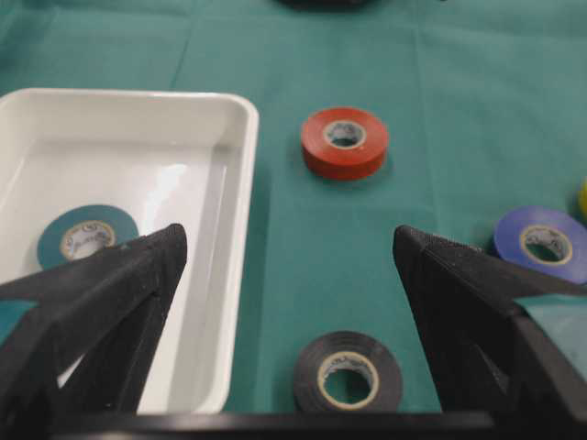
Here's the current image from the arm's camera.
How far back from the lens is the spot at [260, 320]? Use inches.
16.0
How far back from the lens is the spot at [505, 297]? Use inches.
4.0
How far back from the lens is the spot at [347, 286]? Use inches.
16.8
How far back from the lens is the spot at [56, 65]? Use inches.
23.4
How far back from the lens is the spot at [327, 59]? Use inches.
23.9
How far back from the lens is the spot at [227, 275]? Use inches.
15.1
